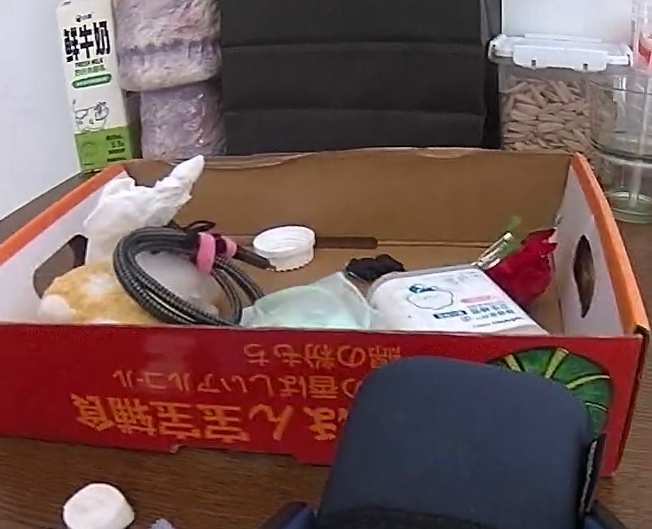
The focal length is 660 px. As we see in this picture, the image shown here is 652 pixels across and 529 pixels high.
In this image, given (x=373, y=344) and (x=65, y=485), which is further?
(x=65, y=485)

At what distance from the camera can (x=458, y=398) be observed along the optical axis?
5.31 inches

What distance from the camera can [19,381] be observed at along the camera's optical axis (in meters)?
0.282

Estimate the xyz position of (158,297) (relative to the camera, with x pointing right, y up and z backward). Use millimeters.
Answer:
(-76, -13, -292)

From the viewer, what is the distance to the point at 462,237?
44.6cm

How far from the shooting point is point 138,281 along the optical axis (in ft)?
0.967

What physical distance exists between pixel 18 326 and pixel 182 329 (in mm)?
83

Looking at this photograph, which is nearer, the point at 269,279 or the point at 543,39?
the point at 269,279

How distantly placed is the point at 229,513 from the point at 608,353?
6.25 inches

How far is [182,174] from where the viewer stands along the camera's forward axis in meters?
0.355

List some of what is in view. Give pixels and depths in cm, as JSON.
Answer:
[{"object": "blue case", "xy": [457, 517], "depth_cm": 11.2}, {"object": "red box", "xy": [301, 401], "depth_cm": 25.0}]

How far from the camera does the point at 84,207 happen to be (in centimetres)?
42.6

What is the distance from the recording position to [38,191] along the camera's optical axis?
0.940m

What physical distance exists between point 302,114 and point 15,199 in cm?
59.1

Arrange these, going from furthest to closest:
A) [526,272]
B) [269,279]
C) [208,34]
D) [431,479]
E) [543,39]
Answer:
1. [208,34]
2. [543,39]
3. [269,279]
4. [526,272]
5. [431,479]

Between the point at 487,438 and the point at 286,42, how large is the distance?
0.530 meters

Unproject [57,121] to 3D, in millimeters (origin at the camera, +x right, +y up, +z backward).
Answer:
(-386, 209, -872)

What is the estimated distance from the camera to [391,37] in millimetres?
551
